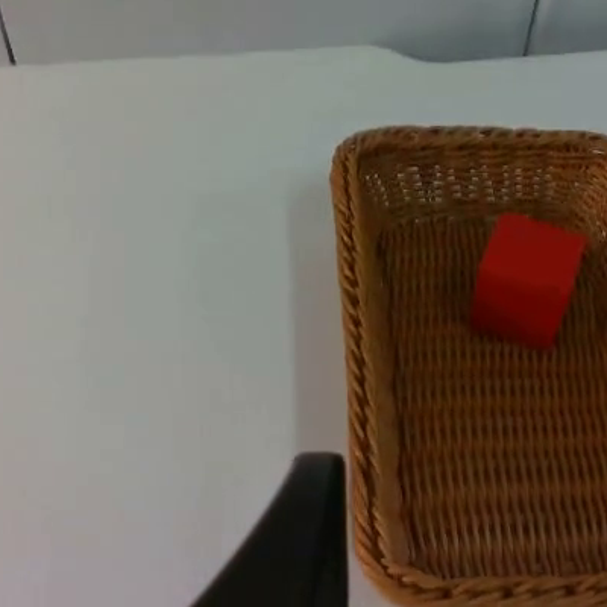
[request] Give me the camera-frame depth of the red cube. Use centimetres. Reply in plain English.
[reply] The red cube lies at roughly 49.3 cm from the camera.
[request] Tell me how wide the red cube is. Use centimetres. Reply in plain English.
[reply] To grasp the red cube, the gripper must open about 4.7 cm.
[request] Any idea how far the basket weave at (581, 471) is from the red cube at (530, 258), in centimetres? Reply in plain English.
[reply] A string stretched from the basket weave at (581, 471) to the red cube at (530, 258) would measure 11.2 cm.
